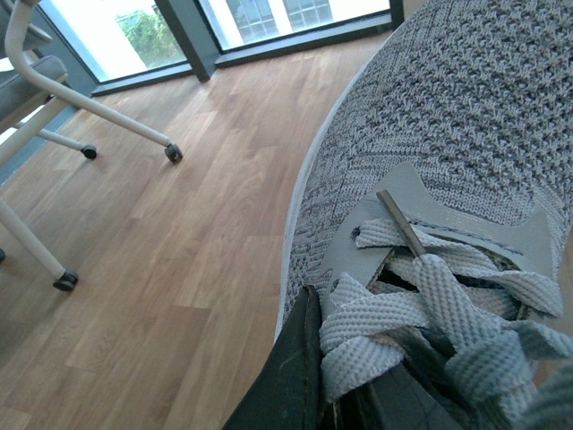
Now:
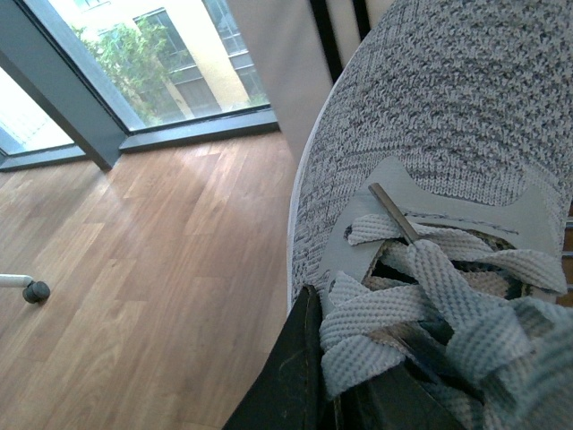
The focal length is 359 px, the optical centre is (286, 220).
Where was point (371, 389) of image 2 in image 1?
on the gripper
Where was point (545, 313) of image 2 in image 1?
on the gripper
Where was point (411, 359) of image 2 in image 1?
on the gripper
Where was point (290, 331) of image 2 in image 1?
on the gripper
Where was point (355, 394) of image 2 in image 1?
on the gripper
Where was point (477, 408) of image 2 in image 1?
on the gripper
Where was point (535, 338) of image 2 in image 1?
on the gripper
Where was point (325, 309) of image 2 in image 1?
on the gripper
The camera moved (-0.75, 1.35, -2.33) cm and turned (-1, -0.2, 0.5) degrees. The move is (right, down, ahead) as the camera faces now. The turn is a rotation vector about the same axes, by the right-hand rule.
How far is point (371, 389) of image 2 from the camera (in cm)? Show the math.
Same point in image 1: it moves with the camera, so can't triangulate
Depth ~ 6.0 cm
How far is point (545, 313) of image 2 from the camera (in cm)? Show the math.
Same point in image 1: it moves with the camera, so can't triangulate
Depth ~ 5.9 cm
